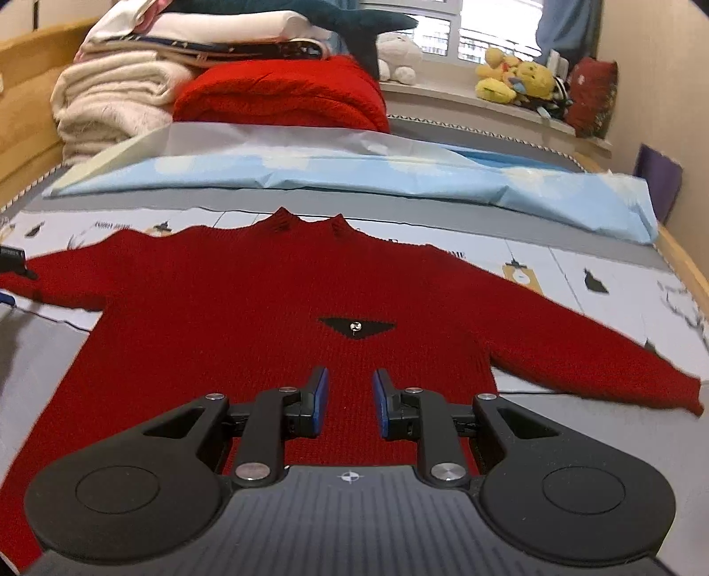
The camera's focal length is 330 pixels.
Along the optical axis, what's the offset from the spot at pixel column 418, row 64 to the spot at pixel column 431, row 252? -584 mm
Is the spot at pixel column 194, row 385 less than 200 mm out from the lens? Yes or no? no
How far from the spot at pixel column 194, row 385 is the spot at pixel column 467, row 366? 269 mm
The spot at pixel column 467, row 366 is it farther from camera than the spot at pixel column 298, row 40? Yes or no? no
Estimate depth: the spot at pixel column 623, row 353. 315 mm
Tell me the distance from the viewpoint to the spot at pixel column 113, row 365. 288 mm
